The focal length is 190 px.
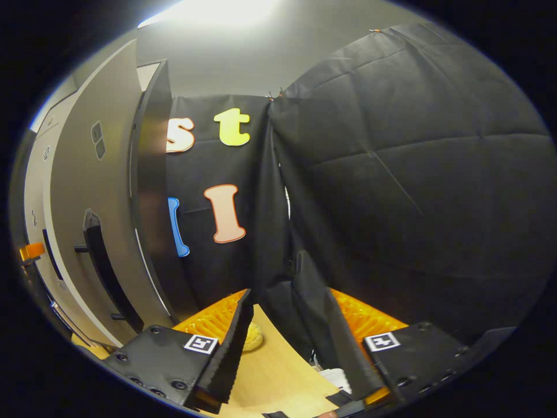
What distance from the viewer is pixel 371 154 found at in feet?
1.514

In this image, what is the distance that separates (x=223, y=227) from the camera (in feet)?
2.844

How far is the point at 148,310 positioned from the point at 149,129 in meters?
0.468

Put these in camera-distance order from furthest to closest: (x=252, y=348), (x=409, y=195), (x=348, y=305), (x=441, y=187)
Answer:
1. (x=252, y=348)
2. (x=409, y=195)
3. (x=441, y=187)
4. (x=348, y=305)

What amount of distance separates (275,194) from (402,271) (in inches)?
27.64

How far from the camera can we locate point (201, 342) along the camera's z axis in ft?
0.204

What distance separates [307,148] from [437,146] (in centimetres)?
50.6

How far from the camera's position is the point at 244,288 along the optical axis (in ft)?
3.026

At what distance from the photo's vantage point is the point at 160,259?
37.4 cm

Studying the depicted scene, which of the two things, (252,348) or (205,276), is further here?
(205,276)

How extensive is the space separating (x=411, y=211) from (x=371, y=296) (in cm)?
39.5

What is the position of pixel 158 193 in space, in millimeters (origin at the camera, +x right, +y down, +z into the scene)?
(-347, -52, 456)

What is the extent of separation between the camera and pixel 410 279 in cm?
39.6

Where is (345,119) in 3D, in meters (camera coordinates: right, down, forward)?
(0.215, -0.334, 0.517)

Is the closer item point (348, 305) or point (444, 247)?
point (348, 305)

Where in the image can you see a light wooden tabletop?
[277, 372]

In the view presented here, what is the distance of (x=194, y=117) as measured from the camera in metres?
0.795

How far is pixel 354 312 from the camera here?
92 millimetres
